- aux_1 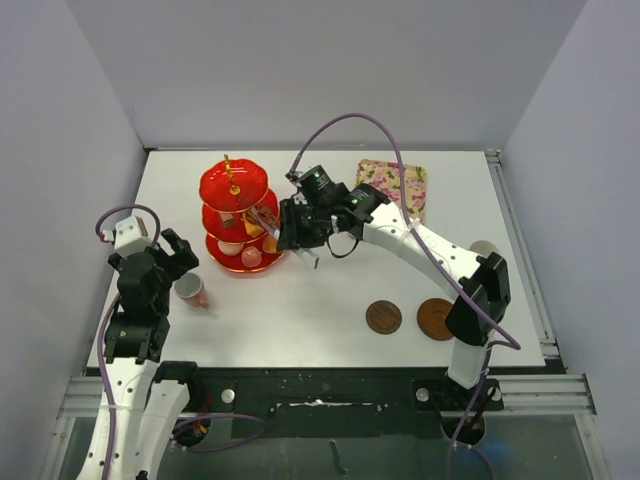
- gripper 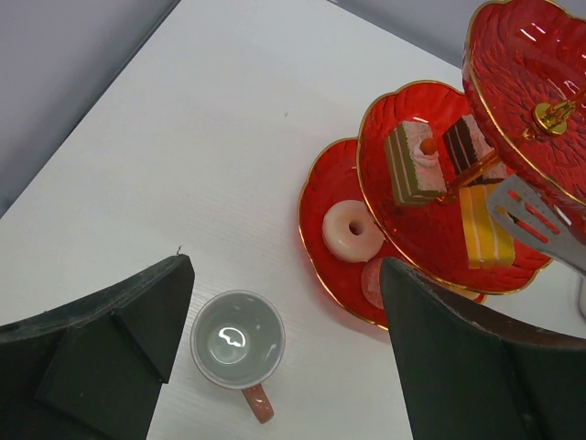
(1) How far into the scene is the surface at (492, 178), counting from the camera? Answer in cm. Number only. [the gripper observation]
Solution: 30.7
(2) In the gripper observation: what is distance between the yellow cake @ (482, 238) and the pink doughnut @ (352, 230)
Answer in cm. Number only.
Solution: 14.2
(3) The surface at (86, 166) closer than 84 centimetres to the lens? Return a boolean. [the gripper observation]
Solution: true
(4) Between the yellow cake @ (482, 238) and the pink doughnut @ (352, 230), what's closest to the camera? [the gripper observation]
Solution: yellow cake
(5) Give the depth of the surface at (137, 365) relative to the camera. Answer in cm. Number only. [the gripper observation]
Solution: 9.9
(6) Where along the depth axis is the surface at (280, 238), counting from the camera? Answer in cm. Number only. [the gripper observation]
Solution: 39.4
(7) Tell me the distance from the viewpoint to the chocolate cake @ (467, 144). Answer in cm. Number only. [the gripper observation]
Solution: 30.4
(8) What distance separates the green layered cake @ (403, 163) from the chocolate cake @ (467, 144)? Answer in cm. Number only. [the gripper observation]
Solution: 6.1
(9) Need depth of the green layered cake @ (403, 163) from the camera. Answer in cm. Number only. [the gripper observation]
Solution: 29.6
